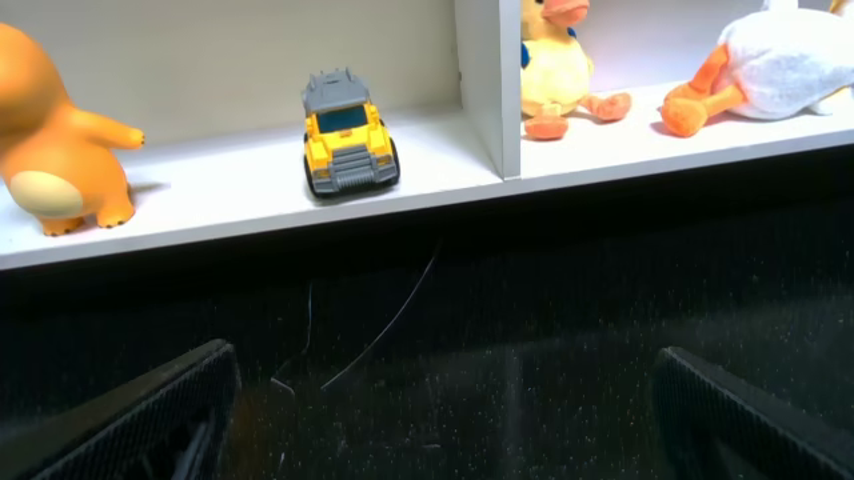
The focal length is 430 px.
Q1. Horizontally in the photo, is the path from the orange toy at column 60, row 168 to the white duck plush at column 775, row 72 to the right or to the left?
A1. right

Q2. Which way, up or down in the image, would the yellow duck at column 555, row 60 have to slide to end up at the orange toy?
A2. down

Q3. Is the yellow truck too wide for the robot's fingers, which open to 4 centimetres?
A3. yes

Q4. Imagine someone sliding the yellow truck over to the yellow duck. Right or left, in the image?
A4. right

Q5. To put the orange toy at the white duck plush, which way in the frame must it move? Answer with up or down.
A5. up

